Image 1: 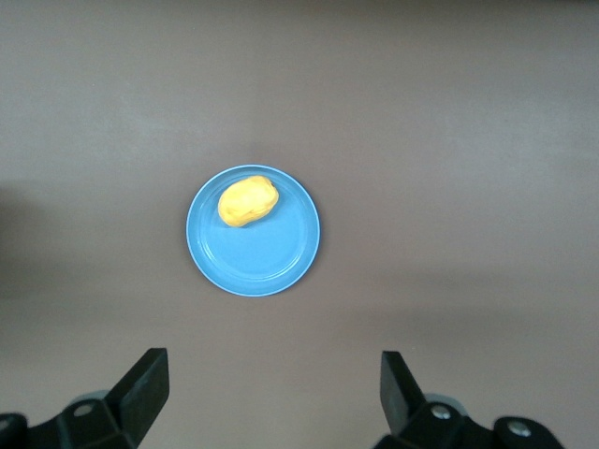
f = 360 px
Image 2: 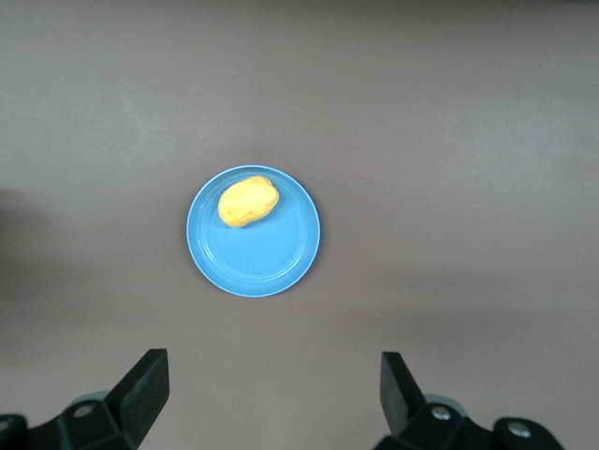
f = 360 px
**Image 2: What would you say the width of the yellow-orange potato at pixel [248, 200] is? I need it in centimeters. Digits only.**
5.8

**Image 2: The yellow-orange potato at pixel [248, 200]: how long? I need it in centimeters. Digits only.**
8.8

